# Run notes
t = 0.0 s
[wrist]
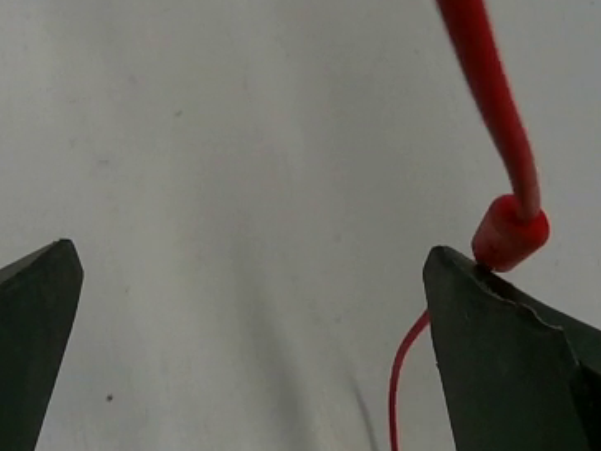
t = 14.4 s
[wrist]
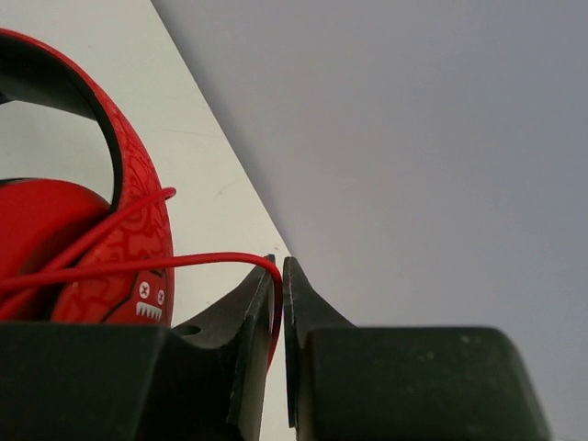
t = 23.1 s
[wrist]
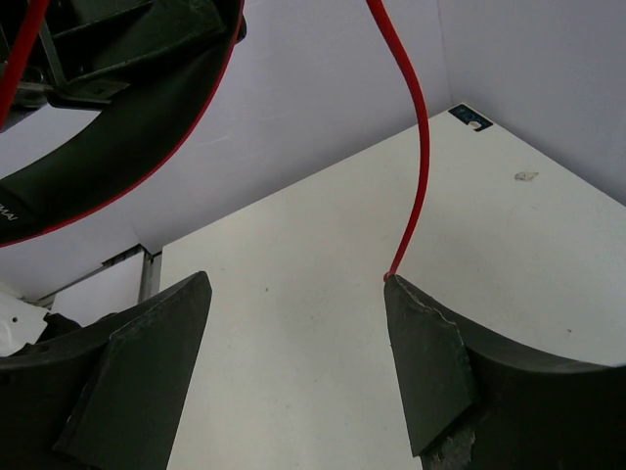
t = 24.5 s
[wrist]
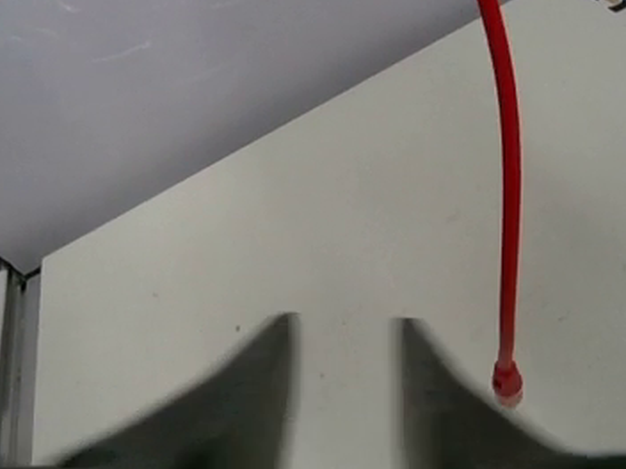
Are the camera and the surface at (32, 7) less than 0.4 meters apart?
No
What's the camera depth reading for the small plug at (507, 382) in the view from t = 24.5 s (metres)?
The small plug at (507, 382) in the view from t = 24.5 s sits 0.453 meters from the camera.
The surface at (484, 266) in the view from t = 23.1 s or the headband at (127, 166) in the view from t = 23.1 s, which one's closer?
The headband at (127, 166) in the view from t = 23.1 s and the surface at (484, 266) in the view from t = 23.1 s differ in depth, and the closer of them is the headband at (127, 166) in the view from t = 23.1 s.
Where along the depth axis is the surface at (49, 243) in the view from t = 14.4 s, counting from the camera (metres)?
The distance between the lens and the surface at (49, 243) in the view from t = 14.4 s is 0.098 meters.
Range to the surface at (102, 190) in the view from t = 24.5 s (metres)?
The camera sees the surface at (102, 190) in the view from t = 24.5 s at a depth of 0.819 meters.
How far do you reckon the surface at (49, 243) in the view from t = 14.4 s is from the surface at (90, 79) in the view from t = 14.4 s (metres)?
The surface at (49, 243) in the view from t = 14.4 s and the surface at (90, 79) in the view from t = 14.4 s sit about 0.071 meters from each other.
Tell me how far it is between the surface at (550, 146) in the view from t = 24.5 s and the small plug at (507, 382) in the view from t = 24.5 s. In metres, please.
The 3D distance between the surface at (550, 146) in the view from t = 24.5 s and the small plug at (507, 382) in the view from t = 24.5 s comes to 0.232 meters.
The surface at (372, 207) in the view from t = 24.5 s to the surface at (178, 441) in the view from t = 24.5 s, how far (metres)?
The distance separating the surface at (372, 207) in the view from t = 24.5 s and the surface at (178, 441) in the view from t = 24.5 s is roughly 0.556 meters.
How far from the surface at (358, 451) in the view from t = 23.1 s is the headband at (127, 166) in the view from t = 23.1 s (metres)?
Straight-line distance, the headband at (127, 166) in the view from t = 23.1 s to the surface at (358, 451) in the view from t = 23.1 s: 0.374 meters.
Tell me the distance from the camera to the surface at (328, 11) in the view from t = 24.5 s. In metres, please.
The depth of the surface at (328, 11) in the view from t = 24.5 s is 0.752 meters.
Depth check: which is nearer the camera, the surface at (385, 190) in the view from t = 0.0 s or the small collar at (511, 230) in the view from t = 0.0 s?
The nearer to the camera, of the surface at (385, 190) in the view from t = 0.0 s and the small collar at (511, 230) in the view from t = 0.0 s, is the small collar at (511, 230) in the view from t = 0.0 s.
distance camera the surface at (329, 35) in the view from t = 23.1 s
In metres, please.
Measured from the camera, the surface at (329, 35) in the view from t = 23.1 s is 0.671 meters away.
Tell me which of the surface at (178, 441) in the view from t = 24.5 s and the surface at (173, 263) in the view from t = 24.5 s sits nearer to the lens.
The nearer to the camera, of the surface at (178, 441) in the view from t = 24.5 s and the surface at (173, 263) in the view from t = 24.5 s, is the surface at (178, 441) in the view from t = 24.5 s.
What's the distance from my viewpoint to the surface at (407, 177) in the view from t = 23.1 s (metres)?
The distance from the camera to the surface at (407, 177) in the view from t = 23.1 s is 0.681 meters.
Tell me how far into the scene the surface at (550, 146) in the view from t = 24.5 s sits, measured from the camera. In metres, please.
From the lens, the surface at (550, 146) in the view from t = 24.5 s is about 0.585 meters away.
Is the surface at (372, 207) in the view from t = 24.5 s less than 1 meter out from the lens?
Yes
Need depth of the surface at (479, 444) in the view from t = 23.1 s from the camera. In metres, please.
The surface at (479, 444) in the view from t = 23.1 s appears at a camera distance of 0.072 meters.
